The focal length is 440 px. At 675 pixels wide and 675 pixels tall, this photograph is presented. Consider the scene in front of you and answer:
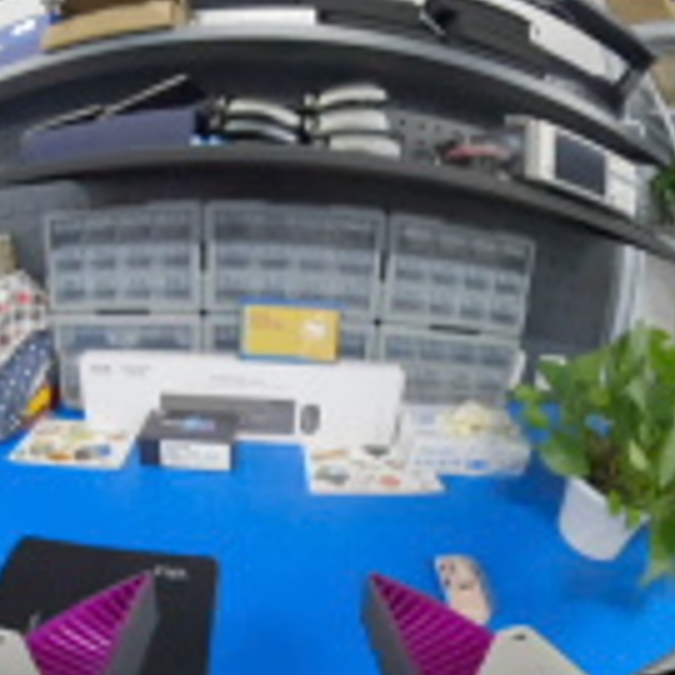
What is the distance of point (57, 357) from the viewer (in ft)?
2.266

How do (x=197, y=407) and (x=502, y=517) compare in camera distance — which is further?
(x=197, y=407)

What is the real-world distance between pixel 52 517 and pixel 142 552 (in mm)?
152

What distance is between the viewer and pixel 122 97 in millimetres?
715

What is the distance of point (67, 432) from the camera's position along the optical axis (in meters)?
0.651

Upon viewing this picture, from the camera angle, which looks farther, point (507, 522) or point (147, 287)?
point (147, 287)

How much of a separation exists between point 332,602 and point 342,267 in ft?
1.634

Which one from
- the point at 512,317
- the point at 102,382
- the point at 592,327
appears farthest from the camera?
the point at 592,327

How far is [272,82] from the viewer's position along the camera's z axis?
75.0 cm

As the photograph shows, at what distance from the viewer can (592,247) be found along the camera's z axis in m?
0.916

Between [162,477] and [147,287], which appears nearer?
[162,477]

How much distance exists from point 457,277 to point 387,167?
0.906ft

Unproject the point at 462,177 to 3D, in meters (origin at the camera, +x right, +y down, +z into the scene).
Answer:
(0.173, -0.216, 0.542)

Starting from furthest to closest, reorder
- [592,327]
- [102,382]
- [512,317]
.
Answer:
[592,327] > [512,317] > [102,382]

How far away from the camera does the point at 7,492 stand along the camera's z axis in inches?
18.60

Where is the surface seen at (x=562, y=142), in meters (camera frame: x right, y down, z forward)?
(0.336, -0.290, 0.515)

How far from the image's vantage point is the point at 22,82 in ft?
1.874

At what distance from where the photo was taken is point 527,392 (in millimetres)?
558

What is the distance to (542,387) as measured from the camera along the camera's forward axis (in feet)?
3.287

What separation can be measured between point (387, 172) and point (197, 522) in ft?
1.684

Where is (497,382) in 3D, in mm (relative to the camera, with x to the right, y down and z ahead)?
(316, 76, 816)

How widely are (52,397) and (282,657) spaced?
26.14 inches

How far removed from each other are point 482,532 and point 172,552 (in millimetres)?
411
